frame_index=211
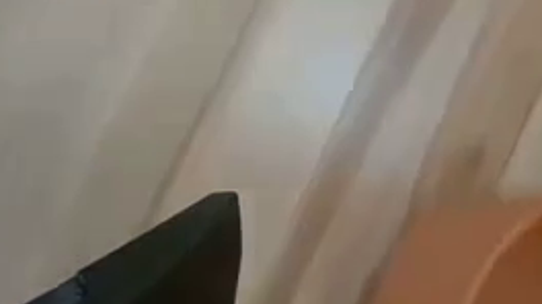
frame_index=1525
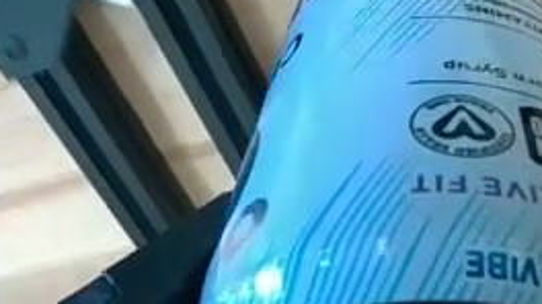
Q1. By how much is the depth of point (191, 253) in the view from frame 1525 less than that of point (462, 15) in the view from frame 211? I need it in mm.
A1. 212 mm.

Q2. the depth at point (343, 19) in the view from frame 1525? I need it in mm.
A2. 100 mm.

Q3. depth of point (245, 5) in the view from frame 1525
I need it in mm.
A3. 224 mm.

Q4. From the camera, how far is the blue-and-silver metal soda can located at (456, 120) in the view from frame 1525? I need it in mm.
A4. 75 mm.

